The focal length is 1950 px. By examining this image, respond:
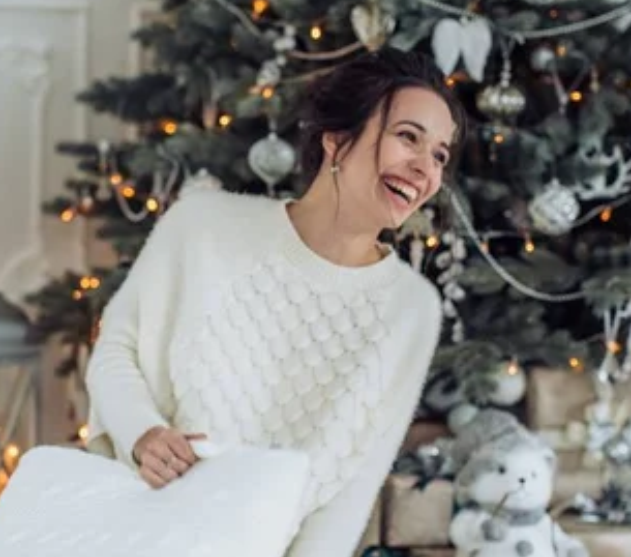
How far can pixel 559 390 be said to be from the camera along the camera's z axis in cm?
360

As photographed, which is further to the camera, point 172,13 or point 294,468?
point 172,13

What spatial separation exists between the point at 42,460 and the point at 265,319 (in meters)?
0.38

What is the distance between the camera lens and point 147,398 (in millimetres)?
2485

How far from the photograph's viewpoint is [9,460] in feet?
12.2

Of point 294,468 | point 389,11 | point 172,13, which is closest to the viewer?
point 294,468

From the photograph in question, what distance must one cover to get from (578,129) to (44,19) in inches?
59.4

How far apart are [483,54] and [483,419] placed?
64 cm

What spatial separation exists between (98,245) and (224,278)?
80.5 inches

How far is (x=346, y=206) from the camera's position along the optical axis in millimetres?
2548

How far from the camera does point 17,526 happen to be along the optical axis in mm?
2238

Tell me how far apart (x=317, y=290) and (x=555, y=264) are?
103 centimetres

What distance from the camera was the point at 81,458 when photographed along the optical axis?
2308mm

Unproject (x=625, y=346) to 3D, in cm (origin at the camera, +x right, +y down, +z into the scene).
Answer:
(57, 12, 359)

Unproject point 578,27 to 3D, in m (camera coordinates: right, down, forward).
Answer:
(0.47, -0.45, 3.50)

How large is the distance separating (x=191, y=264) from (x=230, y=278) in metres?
0.06

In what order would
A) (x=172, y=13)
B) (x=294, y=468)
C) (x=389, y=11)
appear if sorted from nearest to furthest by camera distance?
(x=294, y=468), (x=389, y=11), (x=172, y=13)

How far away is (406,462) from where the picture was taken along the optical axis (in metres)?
3.48

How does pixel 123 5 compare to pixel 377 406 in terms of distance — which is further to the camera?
pixel 123 5

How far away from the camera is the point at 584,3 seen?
11.5ft

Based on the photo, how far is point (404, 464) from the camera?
3.47 metres

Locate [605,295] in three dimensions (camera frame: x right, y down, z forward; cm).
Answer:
(51, 3, 343)

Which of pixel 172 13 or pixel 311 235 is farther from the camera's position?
pixel 172 13
